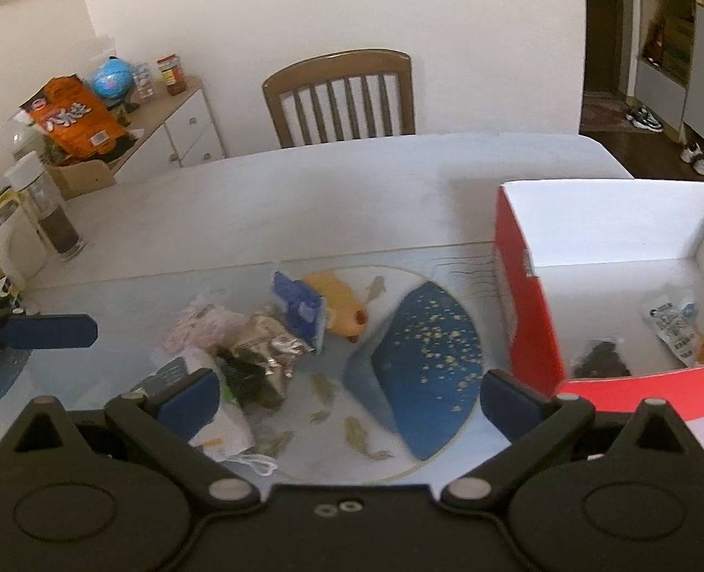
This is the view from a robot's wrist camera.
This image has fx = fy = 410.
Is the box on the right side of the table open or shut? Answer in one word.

Open

Does the single wrapper at (267,342) appear closer to the camera than the red box at (530,320) in this picture?

no

I'm trying to tell which is farther from the camera, the spot at pixel (346,151) or the spot at pixel (191,164). Tell me briefly.

The spot at pixel (191,164), by depth.

Quick one: depth of the spot at pixel (624,422), in inches? Tell me briefly.

2.9 inches.

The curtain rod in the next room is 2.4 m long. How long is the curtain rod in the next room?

The curtain rod is 2.4 m long.

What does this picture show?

A robot gripper's view of a dining table with a pile of small packages and wrappers on it, a box to the right and a chair on the far side.

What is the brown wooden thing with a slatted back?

A chair

So which is further, the spot at pixel (386,445) or the spot at pixel (221,346)? Tell me briefly.

The farther one is the spot at pixel (221,346).

